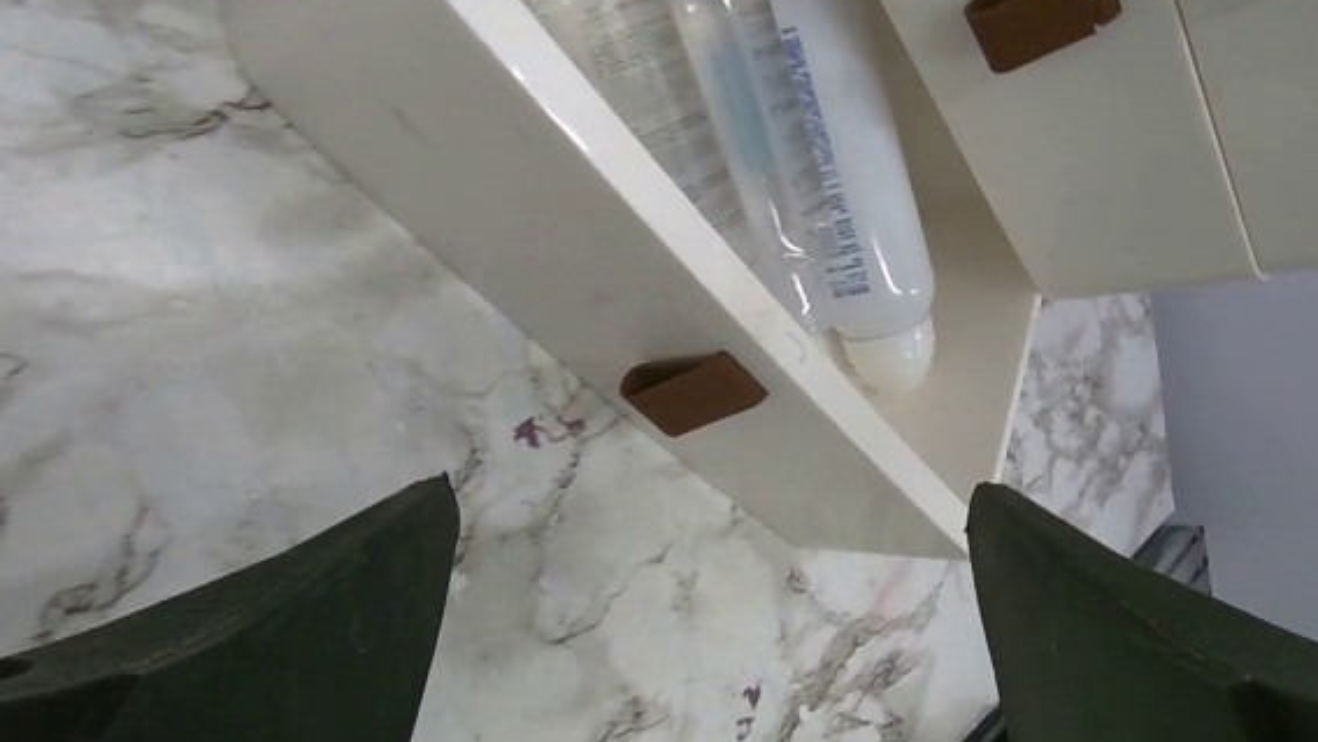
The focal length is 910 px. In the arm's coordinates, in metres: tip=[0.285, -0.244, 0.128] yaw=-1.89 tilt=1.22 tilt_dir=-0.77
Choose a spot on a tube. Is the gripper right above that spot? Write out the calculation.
Tube: at (849, 168)
Going straight down, the gripper lands at: (361, 504)
Offset right in the picture ≈ 0.135 m
Offset up in the picture ≈ 0.112 m
Picture right, in the arm's axes = (cos(yaw), sin(yaw)) = (cos(-1.89), sin(-1.89)) = (-0.314, -0.949)
Picture up, in the arm's axes = (-sin(yaw), cos(yaw)) = (0.949, -0.314)
Move = offset right × picture right + offset up × picture up = 0.135 × (-0.314, -0.949) + 0.112 × (0.949, -0.314) = (0.064, -0.163) m
Target = tip + move = (0.285, -0.244) + (0.064, -0.163) = (0.349, -0.407) m
Distance to move = √(0.064² + (-0.163)²) = 0.175 m
Lined up (within 0.02 m)? 0.175 ≥ 0.02, so no
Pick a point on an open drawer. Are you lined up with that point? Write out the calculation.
Open drawer: at (466, 215)
Going straight down, the gripper lands at: (361, 504)
Offset right in the picture ≈ 0.007 m
Offset up in the picture ≈ 0.070 m
Picture right, in the arm's axes = (cos(yaw), sin(yaw)) = (cos(-1.89), sin(-1.89)) = (-0.314, -0.949)
Picture up, in the arm's axes = (-sin(yaw), cos(yaw)) = (0.949, -0.314)
Move = offset right × picture right + offset up × picture up = 0.007 × (-0.314, -0.949) + 0.070 × (0.949, -0.314) = (0.064, -0.029) m
Target = tip + move = (0.285, -0.244) + (0.064, -0.029) = (0.349, -0.273) m
Distance to move = √(0.064² + (-0.029)²) = 0.070 m
Lined up (within 0.02 m)? 0.070 ≥ 0.02, so no
